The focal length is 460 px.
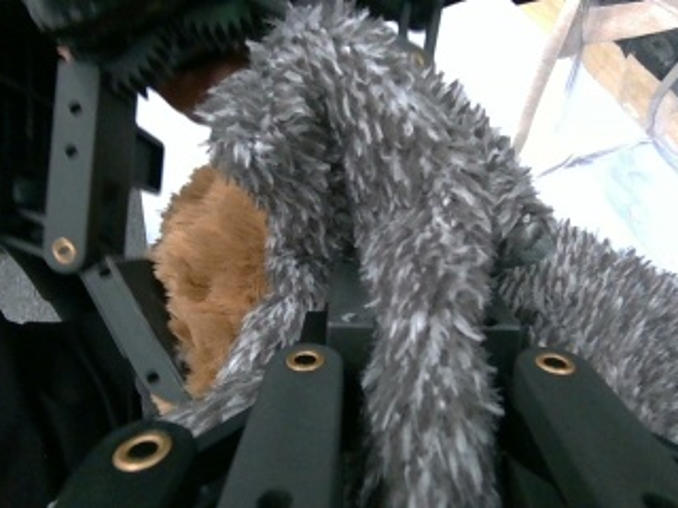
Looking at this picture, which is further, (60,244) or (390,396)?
(60,244)

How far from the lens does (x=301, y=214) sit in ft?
0.298

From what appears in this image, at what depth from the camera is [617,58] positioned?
20.89 inches

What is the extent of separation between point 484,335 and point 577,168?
0.428m

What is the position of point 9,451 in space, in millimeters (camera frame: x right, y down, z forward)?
(-237, 143, 339)

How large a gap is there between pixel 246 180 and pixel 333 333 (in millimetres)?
33

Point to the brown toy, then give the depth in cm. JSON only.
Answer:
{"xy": [210, 278], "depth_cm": 11.9}

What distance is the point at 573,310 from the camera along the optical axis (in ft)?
0.316

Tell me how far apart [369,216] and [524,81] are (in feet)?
1.691

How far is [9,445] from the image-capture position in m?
0.341

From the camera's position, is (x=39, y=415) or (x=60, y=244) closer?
(x=60, y=244)

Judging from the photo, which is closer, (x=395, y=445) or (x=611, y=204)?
(x=395, y=445)

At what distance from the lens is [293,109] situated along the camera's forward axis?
8.3 cm

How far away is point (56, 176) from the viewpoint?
0.123 meters

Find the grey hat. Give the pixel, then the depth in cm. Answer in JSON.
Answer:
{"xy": [407, 236], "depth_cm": 7.8}

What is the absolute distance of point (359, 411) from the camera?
7.3 centimetres

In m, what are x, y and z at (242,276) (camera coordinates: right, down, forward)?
(-0.024, 0.006, 0.117)

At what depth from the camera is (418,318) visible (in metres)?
0.071

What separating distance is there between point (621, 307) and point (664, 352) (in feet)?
0.047
